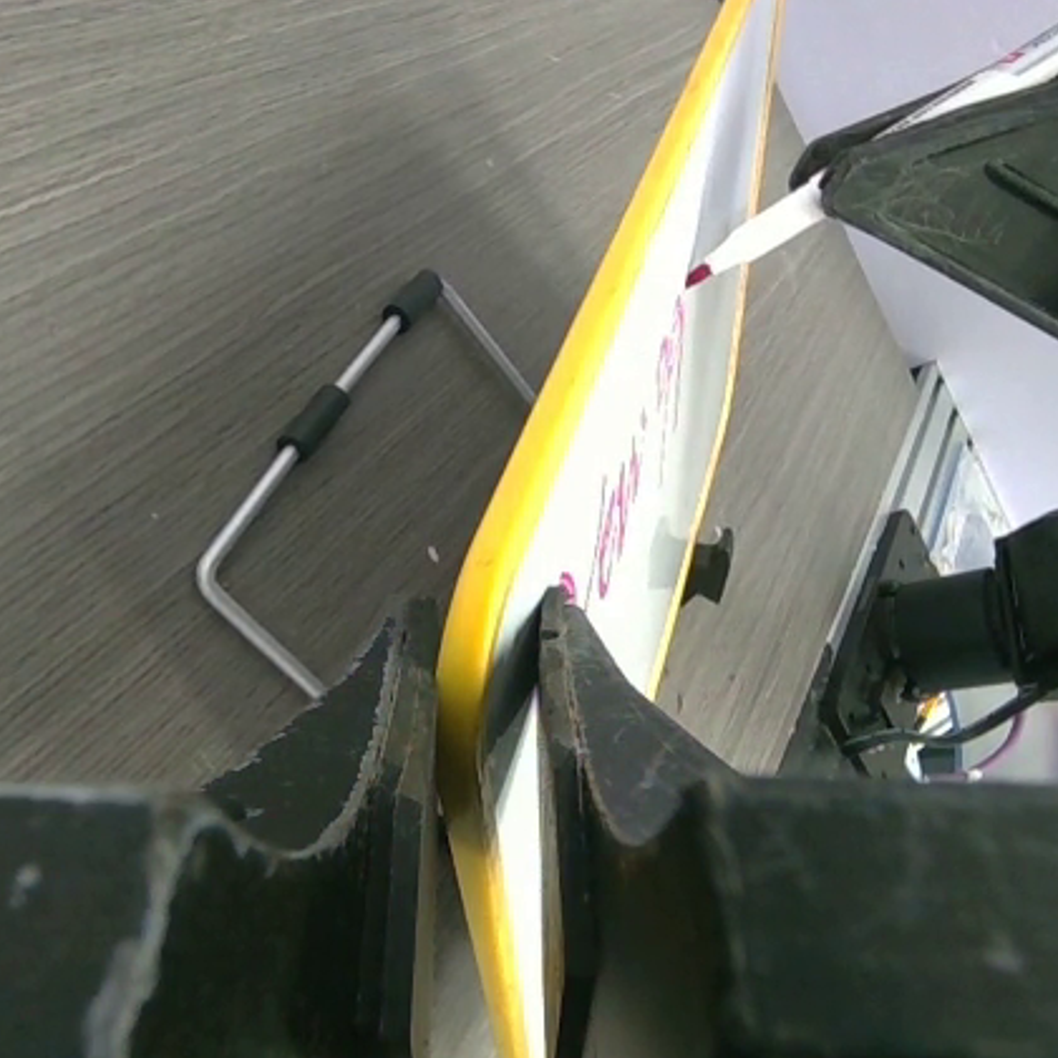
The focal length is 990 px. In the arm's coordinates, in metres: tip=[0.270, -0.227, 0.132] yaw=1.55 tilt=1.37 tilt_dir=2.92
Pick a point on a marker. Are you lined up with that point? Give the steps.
Marker: at (1044, 56)
Where the gripper would land if it went straight down: (116, 731)
Gap right in the image ≈ 0.091 m
Gap up in the image ≈ 0.128 m
Image right, in the arm's axes = (cos(yaw), sin(yaw)) = (cos(1.55), sin(1.55)) = (0.021, 1.000)
Image up, in the arm's axes = (-sin(yaw), cos(yaw)) = (-1.000, 0.021)
Move = gap right * image right + gap up * image up = 0.091 * (0.021, 1.000) + 0.128 * (-1.000, 0.021) = (-0.126, 0.094) m
Target = tip + move = (0.270, -0.227) + (-0.126, 0.094) = (0.144, -0.133) m
Distance to move = sqrt((-0.126)^2 + 0.094^2) = 0.157 m
Lined up (within 0.02 m)? 0.157 >= 0.02, so no
